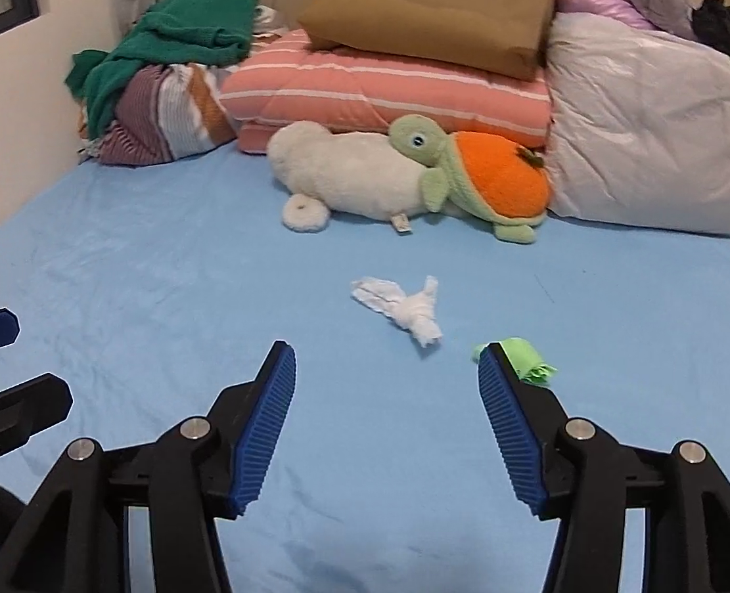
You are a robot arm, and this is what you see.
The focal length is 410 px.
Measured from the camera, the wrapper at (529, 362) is 0.359 meters away.
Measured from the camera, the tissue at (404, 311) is 0.422 meters away.
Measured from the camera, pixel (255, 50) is 0.811 meters away.
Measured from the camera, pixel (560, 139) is 0.492 meters away.
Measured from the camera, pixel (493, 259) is 0.500 meters away.
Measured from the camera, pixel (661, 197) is 0.454 meters away.
